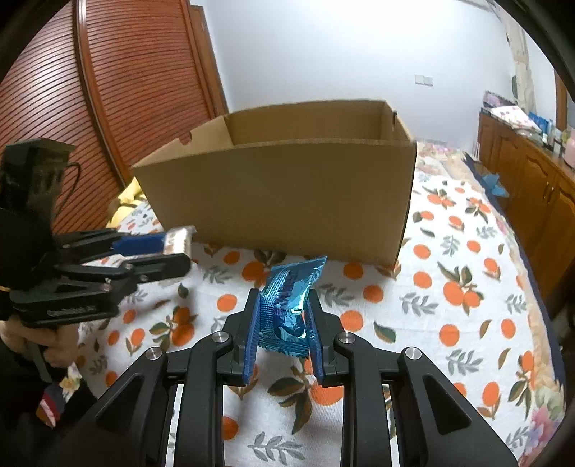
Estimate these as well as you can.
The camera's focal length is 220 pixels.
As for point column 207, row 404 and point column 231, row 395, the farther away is point column 231, row 395.
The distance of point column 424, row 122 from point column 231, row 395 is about 221.9 cm.
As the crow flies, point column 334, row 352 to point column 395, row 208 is 12.2 cm.
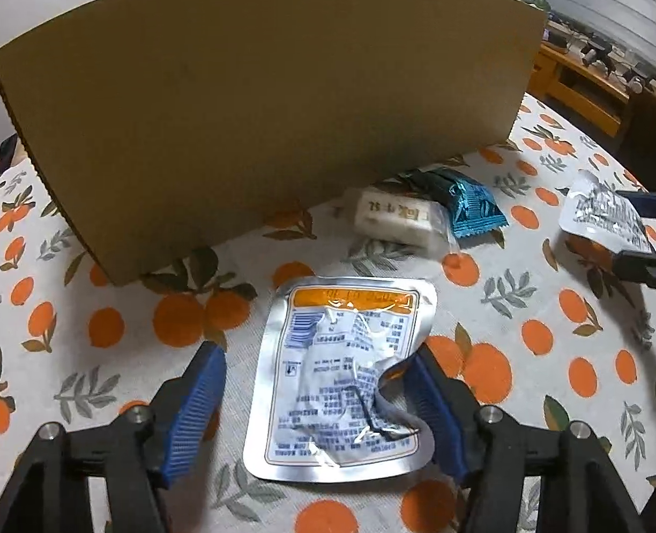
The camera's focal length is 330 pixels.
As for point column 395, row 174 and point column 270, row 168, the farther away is point column 395, row 174.
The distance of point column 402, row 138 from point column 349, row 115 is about 4.5 cm.
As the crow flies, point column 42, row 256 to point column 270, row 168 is 15.5 cm.
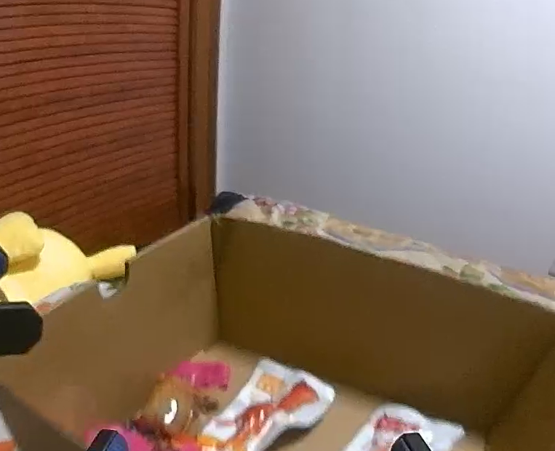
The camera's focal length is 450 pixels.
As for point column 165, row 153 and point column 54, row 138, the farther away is point column 165, row 153.
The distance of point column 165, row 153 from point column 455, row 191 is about 129.9 cm.
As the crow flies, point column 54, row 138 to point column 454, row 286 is 87.5 cm.
